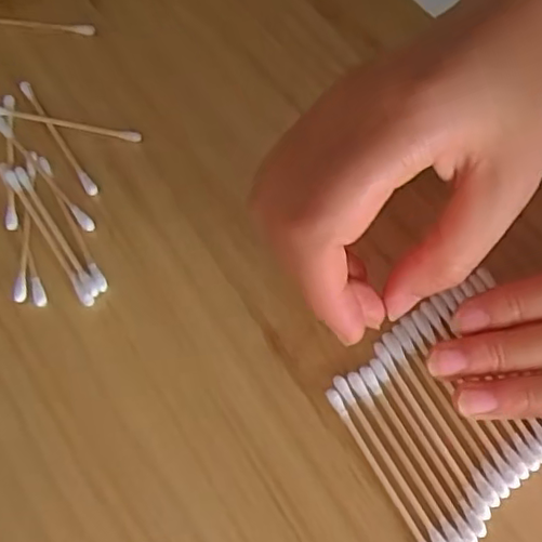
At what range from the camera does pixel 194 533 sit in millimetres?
232

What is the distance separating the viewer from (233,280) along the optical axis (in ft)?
0.880

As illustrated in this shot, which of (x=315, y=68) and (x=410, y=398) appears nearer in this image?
(x=410, y=398)

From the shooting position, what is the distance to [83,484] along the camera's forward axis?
0.787 ft

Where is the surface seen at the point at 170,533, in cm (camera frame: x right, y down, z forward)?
(-3.6, 9.3, 23.2)

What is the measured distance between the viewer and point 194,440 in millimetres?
244

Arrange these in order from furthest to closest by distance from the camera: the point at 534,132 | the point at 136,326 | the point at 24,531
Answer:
the point at 136,326
the point at 24,531
the point at 534,132

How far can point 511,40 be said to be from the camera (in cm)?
20.0

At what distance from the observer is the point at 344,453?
23.9cm

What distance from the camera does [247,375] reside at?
25.1 centimetres

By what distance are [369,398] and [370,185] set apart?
0.314 feet

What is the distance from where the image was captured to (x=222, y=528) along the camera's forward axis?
23.2 centimetres

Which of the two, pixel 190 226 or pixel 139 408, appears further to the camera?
pixel 190 226

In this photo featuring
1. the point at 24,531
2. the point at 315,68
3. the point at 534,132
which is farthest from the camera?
the point at 315,68

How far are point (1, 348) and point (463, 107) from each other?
0.637 ft

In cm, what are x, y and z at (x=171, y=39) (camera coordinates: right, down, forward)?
(-5.0, -11.6, 33.4)

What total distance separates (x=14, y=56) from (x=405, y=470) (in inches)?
10.25

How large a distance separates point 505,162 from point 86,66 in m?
0.217

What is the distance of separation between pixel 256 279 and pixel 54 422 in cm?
9.5

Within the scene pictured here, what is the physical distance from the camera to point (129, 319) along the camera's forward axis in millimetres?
264

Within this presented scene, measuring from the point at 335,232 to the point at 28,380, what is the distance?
14.5 cm

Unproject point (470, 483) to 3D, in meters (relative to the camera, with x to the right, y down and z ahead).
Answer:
(0.070, 0.074, 0.228)

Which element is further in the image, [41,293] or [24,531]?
[41,293]
